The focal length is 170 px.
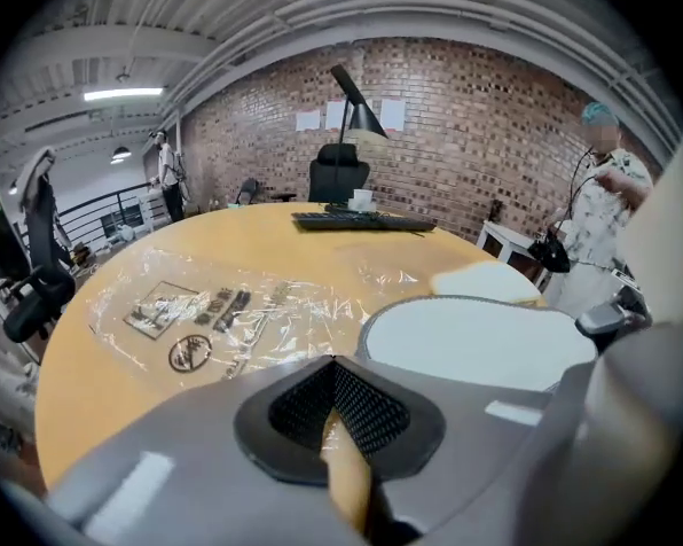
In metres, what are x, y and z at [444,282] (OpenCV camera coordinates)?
(0.130, 0.012, 0.202)

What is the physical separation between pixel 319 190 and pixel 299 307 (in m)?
1.42

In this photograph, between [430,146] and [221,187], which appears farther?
[221,187]

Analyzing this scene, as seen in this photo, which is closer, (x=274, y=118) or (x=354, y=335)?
(x=354, y=335)

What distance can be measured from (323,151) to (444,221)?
4.048 ft

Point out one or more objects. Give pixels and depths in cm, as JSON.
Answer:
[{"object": "brick wall", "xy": [446, 131], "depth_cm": 110.9}]

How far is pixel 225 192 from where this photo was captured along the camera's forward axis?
96.76 inches

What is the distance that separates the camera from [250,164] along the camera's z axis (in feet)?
6.64

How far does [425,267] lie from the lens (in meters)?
0.30

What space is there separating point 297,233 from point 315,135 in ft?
5.98

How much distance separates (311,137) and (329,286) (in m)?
2.04

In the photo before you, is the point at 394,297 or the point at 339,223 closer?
the point at 394,297

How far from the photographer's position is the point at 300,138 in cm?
161.6

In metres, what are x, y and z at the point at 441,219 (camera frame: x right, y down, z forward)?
(0.940, -0.496, 1.469)

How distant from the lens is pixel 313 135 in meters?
1.56

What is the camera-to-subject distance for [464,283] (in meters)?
0.20

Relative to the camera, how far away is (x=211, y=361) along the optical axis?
4.30 inches

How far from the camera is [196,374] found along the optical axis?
97mm
